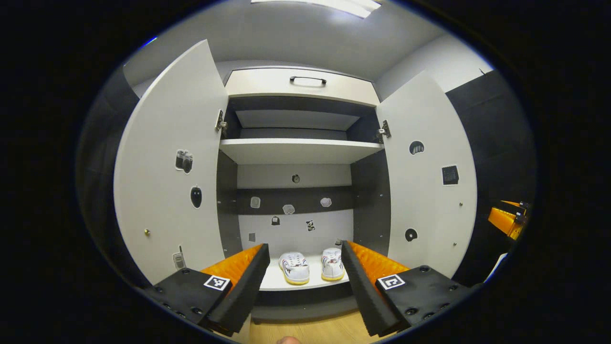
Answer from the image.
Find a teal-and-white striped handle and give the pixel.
no teal-and-white striped handle in this image
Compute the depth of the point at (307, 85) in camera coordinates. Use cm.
36.9
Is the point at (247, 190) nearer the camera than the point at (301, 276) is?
no
